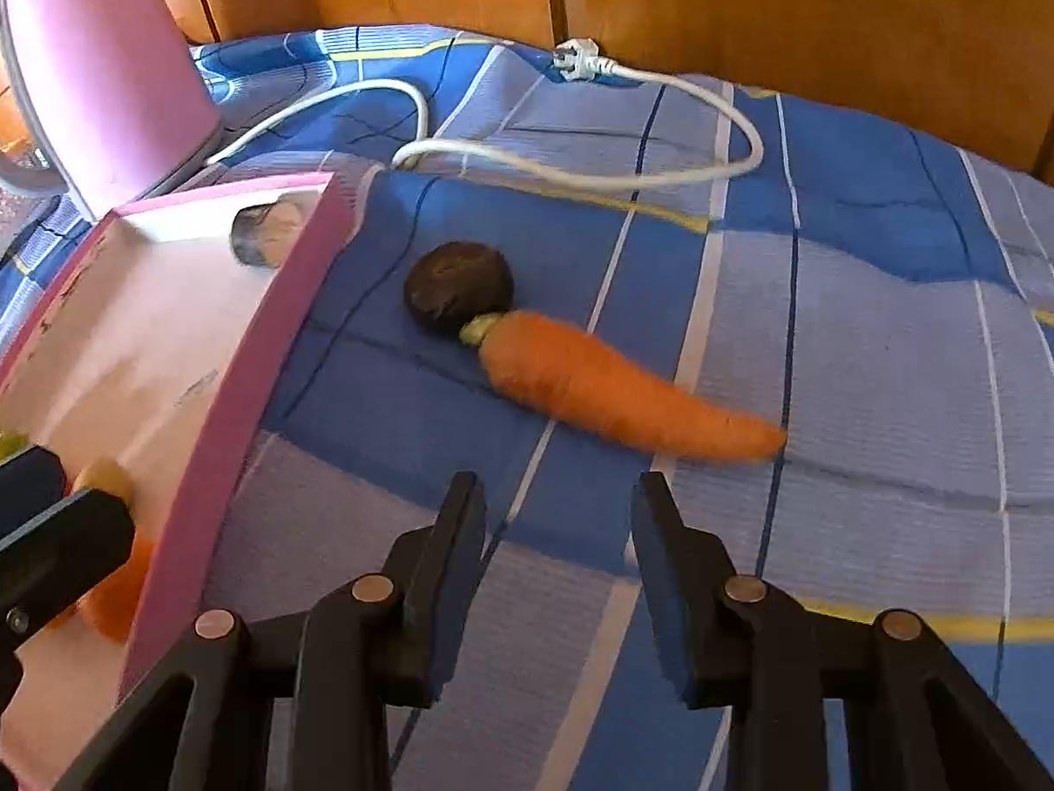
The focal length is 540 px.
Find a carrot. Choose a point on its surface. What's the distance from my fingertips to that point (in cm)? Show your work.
Where the fingertips would meet: pixel (561, 491), depth ≈ 12.9 cm
Carrot: pixel (542, 361), depth ≈ 16.8 cm
Forward = object depth - fingertip depth = 16.8 - 12.9 = 3.9 cm
Right of the fingertips ≈ -0.6 cm
Down from the fingertips ≈ -3.1 cm
Total distance = √(forward² + right² + down²) = √(3.9² + (-0.6)² + (-3.1)²) = 5.0 cm
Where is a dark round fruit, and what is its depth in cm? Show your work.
Pixel: (460, 283)
Edge pixels: (409, 309), (506, 262)
Span in pixels = √((506 - 409)² + (309 - 262)²) = 108 px
Physical span ≈ 4.1 cm
Depth = focal length · physical span / span in pixels = 540 · 4.1 / 108 = 20.5 cm
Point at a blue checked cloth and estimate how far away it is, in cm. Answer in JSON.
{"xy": [949, 405], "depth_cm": 16.5}
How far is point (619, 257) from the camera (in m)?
0.222
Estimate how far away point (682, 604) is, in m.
0.074
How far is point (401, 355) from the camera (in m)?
0.200
